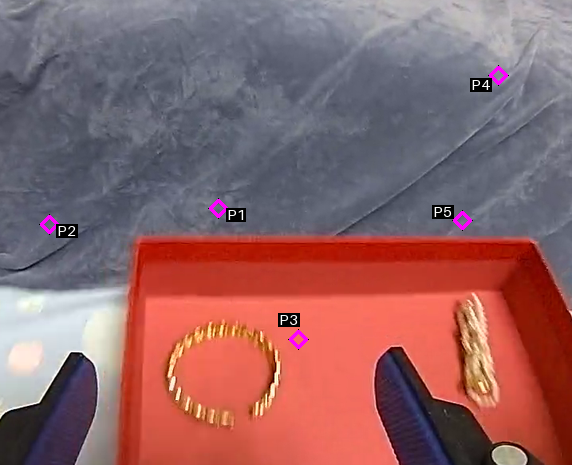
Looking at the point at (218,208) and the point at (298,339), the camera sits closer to the point at (298,339).
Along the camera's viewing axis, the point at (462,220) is 74.5 cm out.
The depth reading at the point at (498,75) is 65.6 cm.
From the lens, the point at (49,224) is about 69.1 cm away.
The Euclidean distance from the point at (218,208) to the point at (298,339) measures 44.7 cm.
